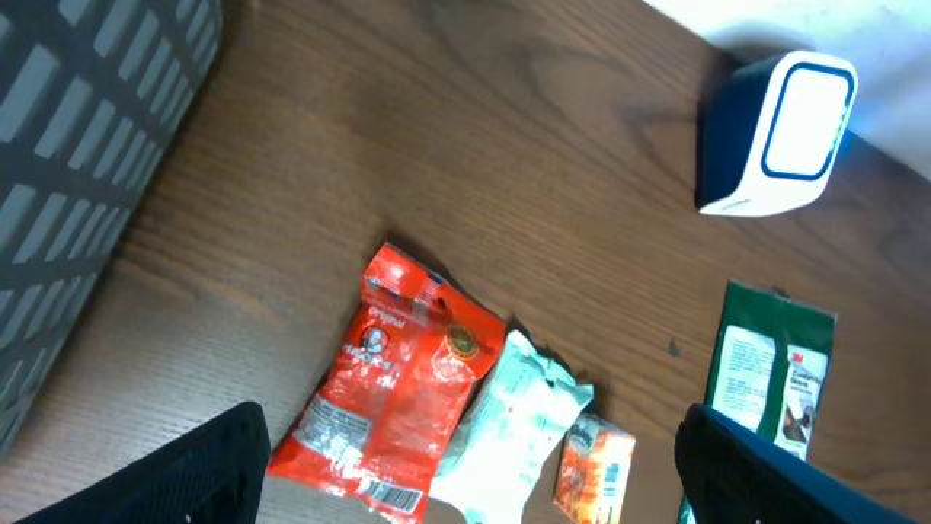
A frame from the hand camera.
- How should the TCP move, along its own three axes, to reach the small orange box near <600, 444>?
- 9.4 centimetres right, 19.1 centimetres down, 17.3 centimetres forward
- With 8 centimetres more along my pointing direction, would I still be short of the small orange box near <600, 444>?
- Yes
